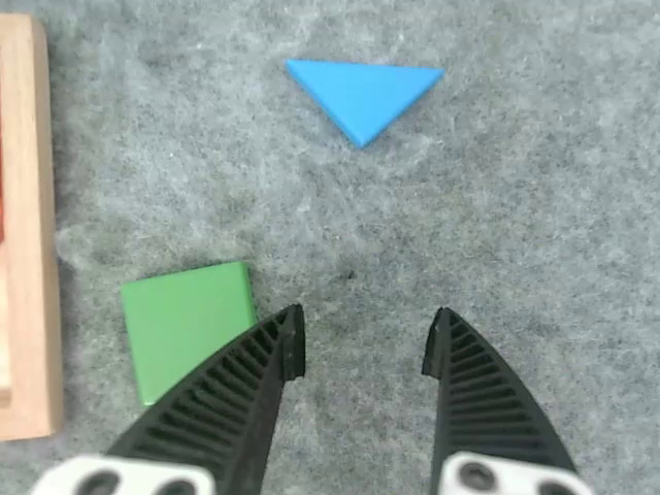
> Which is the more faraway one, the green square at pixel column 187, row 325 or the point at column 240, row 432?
The green square at pixel column 187, row 325.
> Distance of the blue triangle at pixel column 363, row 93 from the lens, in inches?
Approximately 5.6 in.
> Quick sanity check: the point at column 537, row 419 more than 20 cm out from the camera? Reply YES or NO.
NO.
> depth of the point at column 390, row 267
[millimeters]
Approximately 148 mm.
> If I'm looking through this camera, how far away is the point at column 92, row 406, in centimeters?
Approximately 14.2 cm.
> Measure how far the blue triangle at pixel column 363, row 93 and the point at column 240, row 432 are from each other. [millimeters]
Approximately 101 mm.
